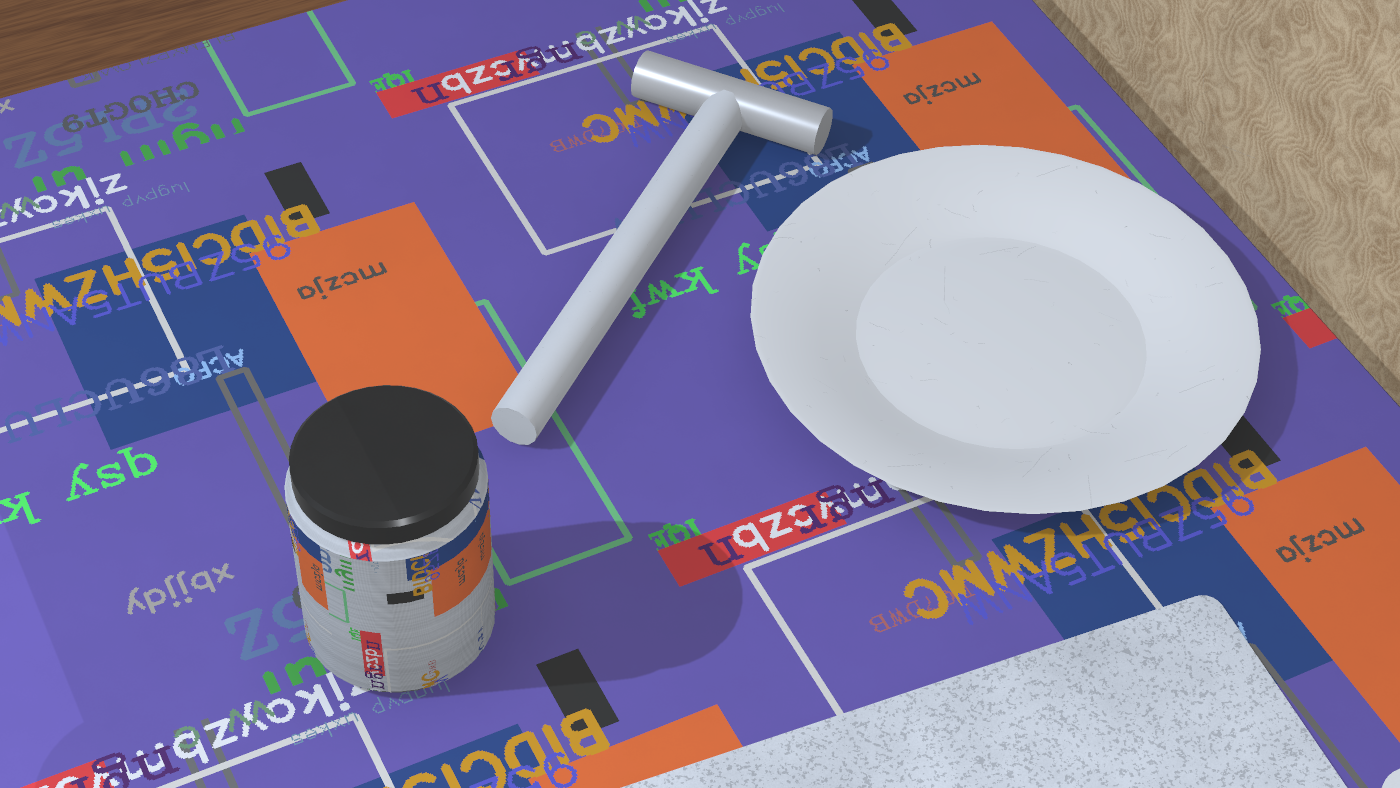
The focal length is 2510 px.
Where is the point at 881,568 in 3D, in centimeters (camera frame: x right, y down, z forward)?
(8.6, 8.3, 118.7)

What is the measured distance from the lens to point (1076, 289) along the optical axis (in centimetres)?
130.9

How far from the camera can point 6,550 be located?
118.0 centimetres

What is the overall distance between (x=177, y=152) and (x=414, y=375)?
214mm

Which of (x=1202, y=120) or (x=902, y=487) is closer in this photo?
(x=902, y=487)

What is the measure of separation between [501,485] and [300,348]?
138mm

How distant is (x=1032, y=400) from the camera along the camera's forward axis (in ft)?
4.12

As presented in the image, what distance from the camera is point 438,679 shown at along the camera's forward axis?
1.13m

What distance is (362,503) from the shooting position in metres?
1.05

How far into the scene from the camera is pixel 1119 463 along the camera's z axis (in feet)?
4.00

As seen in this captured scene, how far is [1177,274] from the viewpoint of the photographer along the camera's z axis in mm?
1306

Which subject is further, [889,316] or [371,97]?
[371,97]

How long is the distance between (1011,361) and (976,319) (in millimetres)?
33

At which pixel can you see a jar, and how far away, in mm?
[391, 538], 1049 mm

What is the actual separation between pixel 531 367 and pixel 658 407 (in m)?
0.07

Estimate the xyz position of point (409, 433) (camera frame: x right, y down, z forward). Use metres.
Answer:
(-0.125, 0.017, 1.076)

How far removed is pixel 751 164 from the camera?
4.502 feet
